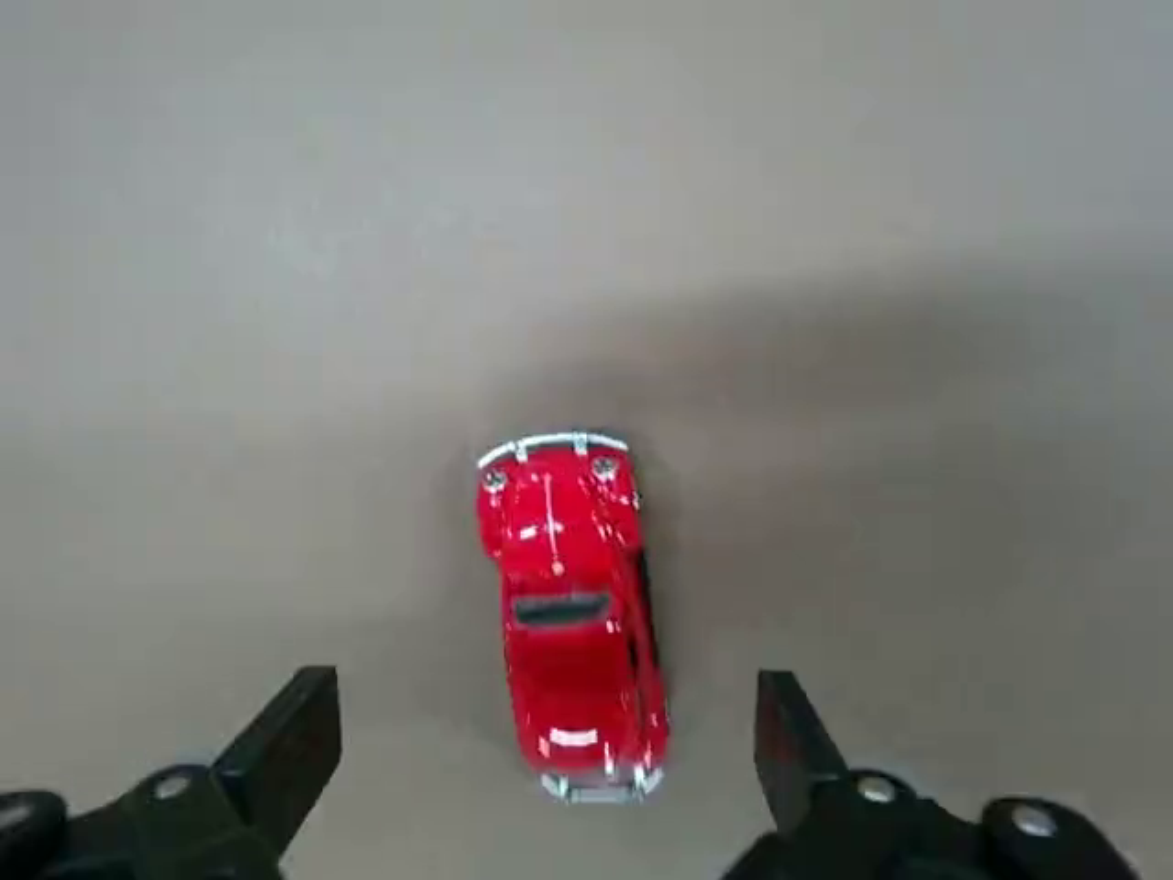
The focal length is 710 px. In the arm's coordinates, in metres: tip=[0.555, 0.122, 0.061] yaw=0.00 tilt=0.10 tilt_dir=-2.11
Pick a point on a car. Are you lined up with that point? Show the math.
Car: pixel (563, 616)
Going straight down, the gripper lands at: (565, 620)
Error right in the picture ≈ -0.001 m
Error up in the picture ≈ 0.000 m
Picture right, in the arm's axes = (cos(yaw), sin(yaw)) = (cos(0.00), sin(0.00)) = (1.000, 0.000)
Picture up, in the arm's axes = (-sin(yaw), cos(yaw)) = (0.000, 1.000)
Move = error right × picture right + error up × picture up = -0.001 × (1.000, 0.000) + 0.000 × (0.000, 1.000) = (-0.001, 0.000) m
Goal = tip + move = (0.555, 0.122) + (-0.001, 0.000) = (0.554, 0.122) m
Length of the move = √((-0.001)² + 0.000²) = 0.001 m
Lined up (within 0.02 m)? 0.001 < 0.02, so yes
